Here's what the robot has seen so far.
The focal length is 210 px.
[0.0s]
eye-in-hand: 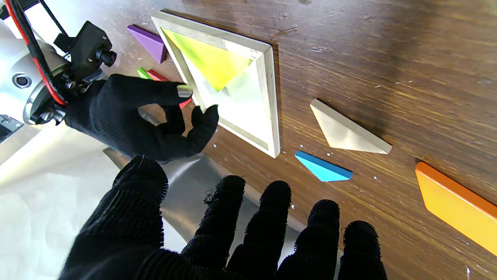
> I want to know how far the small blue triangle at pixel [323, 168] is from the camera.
About 9.5 inches.
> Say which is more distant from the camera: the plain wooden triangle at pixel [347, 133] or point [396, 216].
Point [396, 216].
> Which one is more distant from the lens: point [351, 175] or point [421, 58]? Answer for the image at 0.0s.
Point [351, 175].
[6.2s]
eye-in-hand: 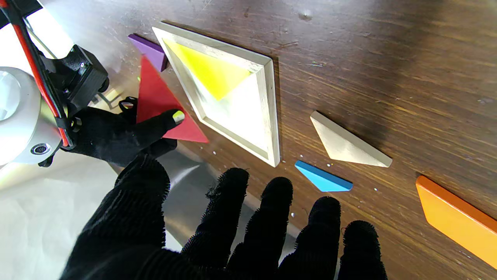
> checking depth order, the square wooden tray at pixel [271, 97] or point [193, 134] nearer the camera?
The square wooden tray at pixel [271, 97].
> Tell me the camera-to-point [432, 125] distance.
About 4.8 inches.
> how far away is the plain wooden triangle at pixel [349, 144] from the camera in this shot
About 6.7 inches.
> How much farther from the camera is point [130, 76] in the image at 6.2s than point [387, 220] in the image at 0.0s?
11.2 inches.
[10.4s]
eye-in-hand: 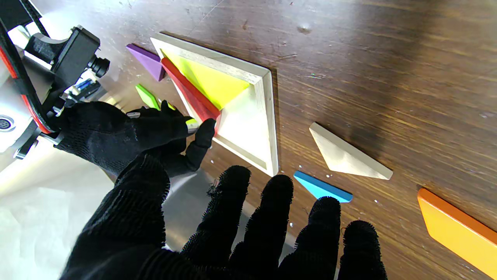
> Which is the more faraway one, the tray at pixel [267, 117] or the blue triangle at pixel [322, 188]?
The blue triangle.
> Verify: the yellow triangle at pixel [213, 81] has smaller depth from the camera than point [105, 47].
Yes.
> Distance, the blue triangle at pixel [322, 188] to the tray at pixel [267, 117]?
About 4.1 inches.
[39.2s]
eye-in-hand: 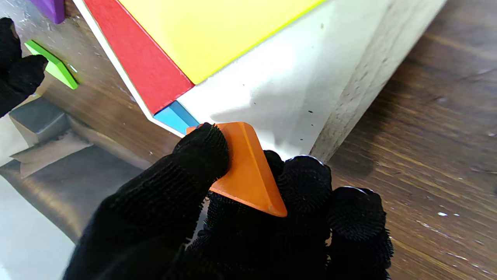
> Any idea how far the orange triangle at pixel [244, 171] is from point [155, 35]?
About 3.1 inches.
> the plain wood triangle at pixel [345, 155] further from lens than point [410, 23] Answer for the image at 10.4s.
Yes.
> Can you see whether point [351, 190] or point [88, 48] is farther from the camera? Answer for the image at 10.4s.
Point [351, 190].
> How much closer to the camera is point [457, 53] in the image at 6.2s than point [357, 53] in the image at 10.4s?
0.9 inches.
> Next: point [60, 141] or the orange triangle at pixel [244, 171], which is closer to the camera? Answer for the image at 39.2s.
The orange triangle at pixel [244, 171].
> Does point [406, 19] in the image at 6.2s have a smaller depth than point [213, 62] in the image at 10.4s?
Yes.
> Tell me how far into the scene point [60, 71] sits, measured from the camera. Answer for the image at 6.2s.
About 7.4 inches.
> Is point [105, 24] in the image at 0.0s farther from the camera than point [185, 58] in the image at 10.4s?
Yes.
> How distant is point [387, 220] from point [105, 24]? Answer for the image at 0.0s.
About 21.6 inches.
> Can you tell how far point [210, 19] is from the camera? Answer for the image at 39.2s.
About 3.2 inches.
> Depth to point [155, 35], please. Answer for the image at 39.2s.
About 4.1 inches.
